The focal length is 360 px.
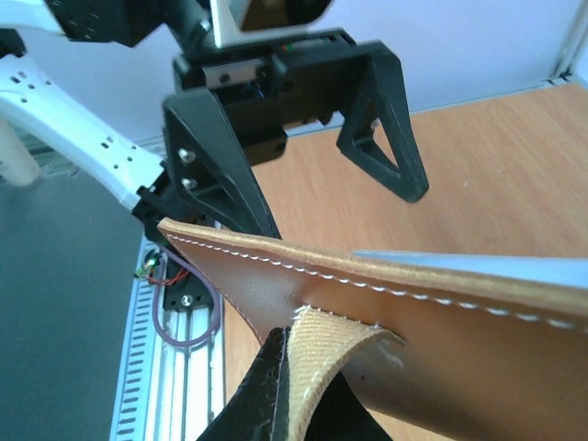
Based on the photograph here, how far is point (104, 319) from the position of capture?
1.627 ft

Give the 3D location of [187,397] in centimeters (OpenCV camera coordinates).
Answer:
(-12.1, 20.9, 41.7)

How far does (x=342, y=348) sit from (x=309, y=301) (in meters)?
0.026

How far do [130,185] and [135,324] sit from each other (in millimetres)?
195

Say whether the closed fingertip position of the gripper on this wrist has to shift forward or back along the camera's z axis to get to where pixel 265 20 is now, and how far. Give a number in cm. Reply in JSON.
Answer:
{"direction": "forward", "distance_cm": 6.3}

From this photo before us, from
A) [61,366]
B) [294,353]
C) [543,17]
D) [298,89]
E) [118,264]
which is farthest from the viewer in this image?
[543,17]

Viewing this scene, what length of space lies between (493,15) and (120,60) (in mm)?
673

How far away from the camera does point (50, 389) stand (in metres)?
0.443

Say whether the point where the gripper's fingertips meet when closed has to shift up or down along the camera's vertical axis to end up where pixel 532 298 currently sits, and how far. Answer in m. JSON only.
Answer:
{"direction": "up", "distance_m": 0.021}

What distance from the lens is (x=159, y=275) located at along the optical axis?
0.515m

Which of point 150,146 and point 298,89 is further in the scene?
point 150,146

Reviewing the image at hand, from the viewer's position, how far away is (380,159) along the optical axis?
210 millimetres

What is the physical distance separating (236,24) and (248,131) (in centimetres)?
5.8

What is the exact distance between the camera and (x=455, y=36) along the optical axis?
0.670 m

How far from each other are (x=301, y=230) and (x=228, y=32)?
1.306ft

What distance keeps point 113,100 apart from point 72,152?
0.324m

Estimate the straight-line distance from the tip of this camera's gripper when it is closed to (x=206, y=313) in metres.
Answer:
0.415

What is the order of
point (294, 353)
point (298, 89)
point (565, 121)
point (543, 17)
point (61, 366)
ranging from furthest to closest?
point (543, 17)
point (565, 121)
point (61, 366)
point (298, 89)
point (294, 353)

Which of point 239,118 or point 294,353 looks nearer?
point 294,353

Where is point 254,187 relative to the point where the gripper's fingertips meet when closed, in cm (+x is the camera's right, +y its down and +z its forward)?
(-1.6, -4.6, 5.3)

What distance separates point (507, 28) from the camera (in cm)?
67.1

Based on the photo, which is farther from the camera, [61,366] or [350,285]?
[61,366]

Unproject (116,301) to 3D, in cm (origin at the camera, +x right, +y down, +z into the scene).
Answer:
(-25.0, 12.0, 51.2)

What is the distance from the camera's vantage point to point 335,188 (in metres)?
0.598

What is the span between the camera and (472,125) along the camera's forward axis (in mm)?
653

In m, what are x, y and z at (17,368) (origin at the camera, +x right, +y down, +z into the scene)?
(-0.357, 0.197, 0.466)

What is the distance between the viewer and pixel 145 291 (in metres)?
0.512
